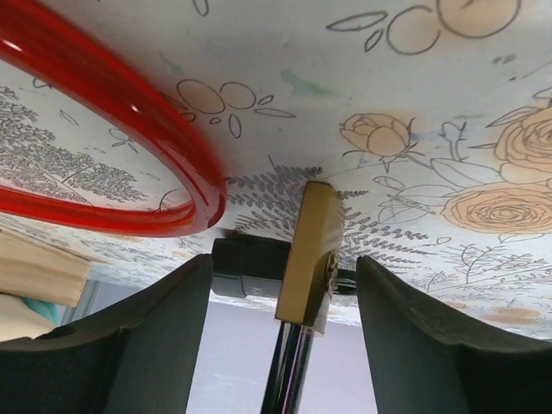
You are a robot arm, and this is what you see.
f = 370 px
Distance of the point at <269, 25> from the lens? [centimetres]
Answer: roughly 6.6 cm
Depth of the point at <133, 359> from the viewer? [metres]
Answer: roughly 0.074 m
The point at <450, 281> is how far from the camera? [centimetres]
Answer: roughly 20.4 cm
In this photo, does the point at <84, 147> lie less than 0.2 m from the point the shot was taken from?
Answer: yep
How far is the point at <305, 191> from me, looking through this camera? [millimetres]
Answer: roughly 121 mm
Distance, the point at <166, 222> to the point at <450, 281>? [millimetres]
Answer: roughly 157 mm
